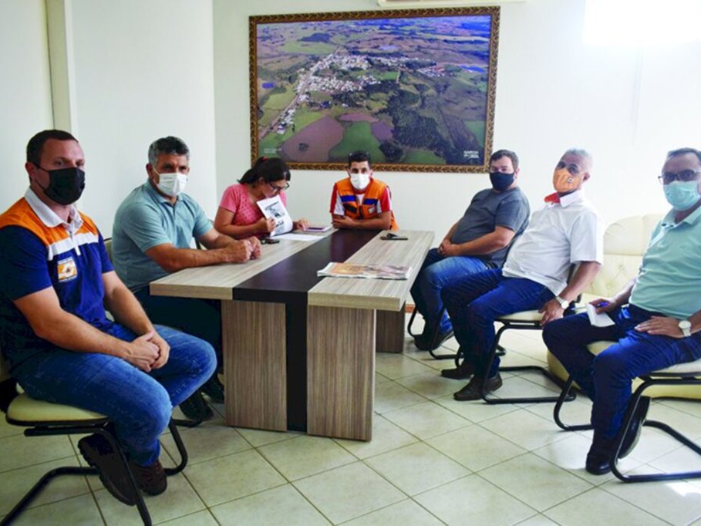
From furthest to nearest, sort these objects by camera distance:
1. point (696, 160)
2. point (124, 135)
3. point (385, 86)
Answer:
point (385, 86) > point (124, 135) > point (696, 160)

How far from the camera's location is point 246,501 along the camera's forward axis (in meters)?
1.96

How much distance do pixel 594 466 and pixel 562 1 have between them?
3182 millimetres

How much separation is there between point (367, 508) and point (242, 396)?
0.79 m

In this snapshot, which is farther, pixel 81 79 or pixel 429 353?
pixel 429 353

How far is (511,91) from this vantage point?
13.5ft

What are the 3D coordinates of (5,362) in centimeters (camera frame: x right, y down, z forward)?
(-103, 30, 170)

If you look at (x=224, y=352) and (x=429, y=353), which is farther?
(x=429, y=353)

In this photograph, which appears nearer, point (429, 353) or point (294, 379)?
point (294, 379)

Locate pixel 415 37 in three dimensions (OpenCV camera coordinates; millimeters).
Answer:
(474, -1650, 4175)

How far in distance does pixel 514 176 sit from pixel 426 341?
3.71 feet

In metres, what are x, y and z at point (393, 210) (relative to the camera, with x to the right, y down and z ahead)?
(0.34, -0.41, 4.44)

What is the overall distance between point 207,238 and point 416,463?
4.95 ft

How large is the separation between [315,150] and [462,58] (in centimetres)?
129

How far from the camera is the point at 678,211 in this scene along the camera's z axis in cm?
225

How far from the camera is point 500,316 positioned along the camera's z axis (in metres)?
2.79

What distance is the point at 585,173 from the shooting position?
109 inches

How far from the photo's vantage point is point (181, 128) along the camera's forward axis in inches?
150

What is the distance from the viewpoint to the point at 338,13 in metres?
4.26

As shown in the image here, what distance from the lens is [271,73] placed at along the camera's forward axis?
4481mm

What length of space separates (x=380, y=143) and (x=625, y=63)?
179 centimetres

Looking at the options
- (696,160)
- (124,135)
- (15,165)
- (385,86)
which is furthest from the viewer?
(385,86)

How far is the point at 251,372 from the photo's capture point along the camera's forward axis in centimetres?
244
